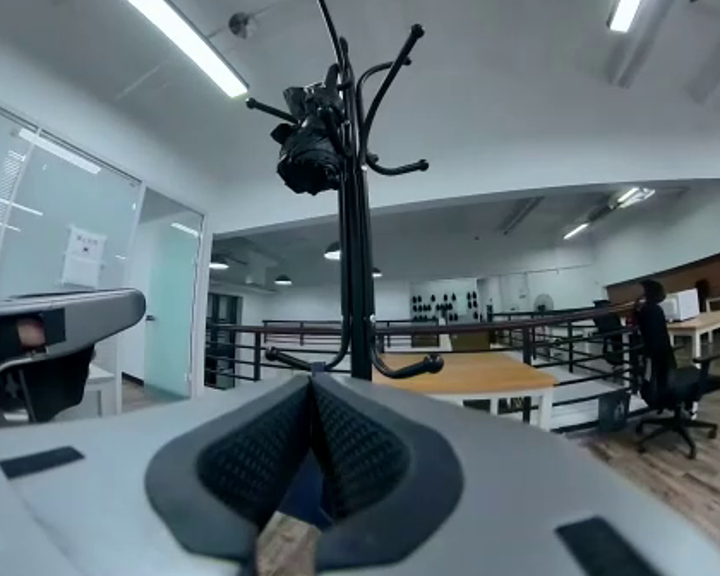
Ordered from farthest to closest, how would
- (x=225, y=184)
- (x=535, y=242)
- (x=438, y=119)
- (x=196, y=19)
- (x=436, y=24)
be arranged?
1. (x=535, y=242)
2. (x=225, y=184)
3. (x=438, y=119)
4. (x=436, y=24)
5. (x=196, y=19)

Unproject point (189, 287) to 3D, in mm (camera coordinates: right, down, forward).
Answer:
(-2116, 52, 2813)

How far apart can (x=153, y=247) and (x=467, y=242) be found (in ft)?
22.685

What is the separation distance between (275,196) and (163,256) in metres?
1.728

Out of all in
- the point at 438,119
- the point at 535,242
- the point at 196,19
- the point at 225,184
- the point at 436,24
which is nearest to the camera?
the point at 196,19

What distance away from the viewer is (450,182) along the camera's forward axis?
2.515m

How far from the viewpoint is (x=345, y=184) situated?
0.408 m

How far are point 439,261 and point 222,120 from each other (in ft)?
19.403

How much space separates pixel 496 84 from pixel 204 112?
3.591 metres

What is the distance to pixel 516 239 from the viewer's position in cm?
660.2

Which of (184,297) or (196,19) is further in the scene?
(184,297)

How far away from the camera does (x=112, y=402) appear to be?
6.472 feet

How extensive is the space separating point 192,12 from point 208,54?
3.328 feet

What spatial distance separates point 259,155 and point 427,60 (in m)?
2.442

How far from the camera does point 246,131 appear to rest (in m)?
2.728

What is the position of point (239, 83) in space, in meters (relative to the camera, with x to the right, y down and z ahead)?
(-0.904, -1.603, 1.484)

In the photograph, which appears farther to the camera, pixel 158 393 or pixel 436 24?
pixel 158 393

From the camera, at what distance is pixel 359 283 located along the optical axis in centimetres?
39.1

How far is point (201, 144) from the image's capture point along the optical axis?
2741 millimetres

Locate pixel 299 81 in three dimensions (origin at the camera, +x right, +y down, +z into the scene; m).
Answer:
(-0.624, -2.373, 2.339)

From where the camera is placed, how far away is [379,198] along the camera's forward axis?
2631 millimetres

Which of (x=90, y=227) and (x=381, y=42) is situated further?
(x=381, y=42)

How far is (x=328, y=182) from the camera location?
0.352m
